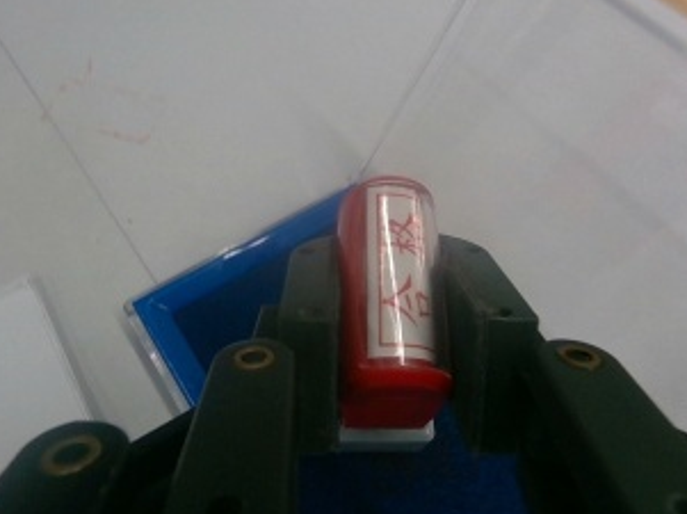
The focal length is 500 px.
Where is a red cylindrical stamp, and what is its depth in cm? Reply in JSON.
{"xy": [393, 378], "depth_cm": 8.2}
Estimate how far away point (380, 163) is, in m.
0.196
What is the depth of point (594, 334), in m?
0.169
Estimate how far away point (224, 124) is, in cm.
19.8
